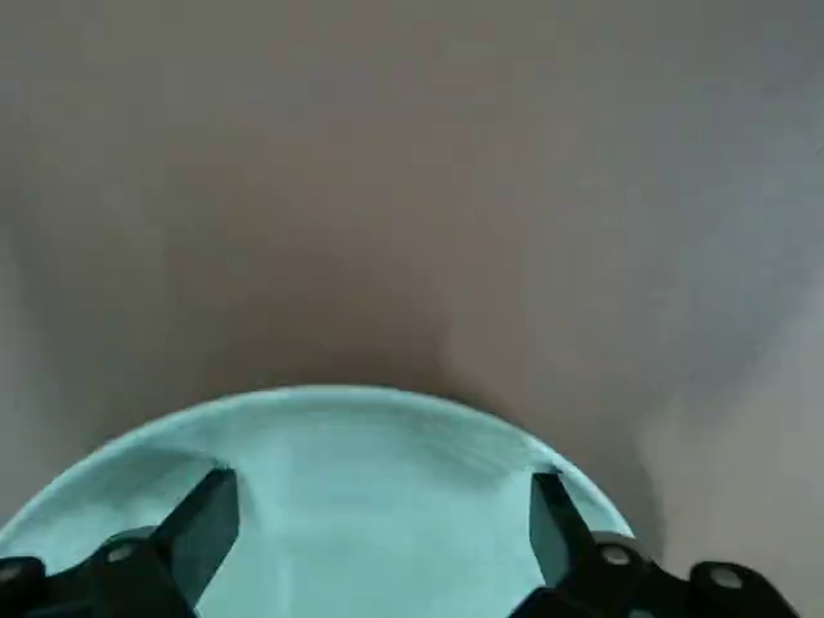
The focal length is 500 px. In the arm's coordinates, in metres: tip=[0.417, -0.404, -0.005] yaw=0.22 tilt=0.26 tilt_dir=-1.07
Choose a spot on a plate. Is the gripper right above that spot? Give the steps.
Plate: pixel (374, 457)
Where the gripper would land: (387, 478)
Gap right in the picture ≈ -0.004 m
Gap up in the picture ≈ 0.013 m
Picture right, in the arm's axes = (cos(yaw), sin(yaw)) = (cos(0.22), sin(0.22)) = (0.976, 0.218)
Picture up, in the arm's axes = (-sin(yaw), cos(yaw)) = (-0.218, 0.976)
Move = gap right × picture right + gap up × picture up = -0.004 × (0.976, 0.218) + 0.013 × (-0.218, 0.976) = (-0.007, 0.012) m
Target = tip + move = (0.417, -0.404) + (-0.007, 0.012) = (0.410, -0.392) m
Distance to move = √((-0.007)² + 0.012²) = 0.014 m
Lined up (within 0.02 m)? 0.014 < 0.02, so yes
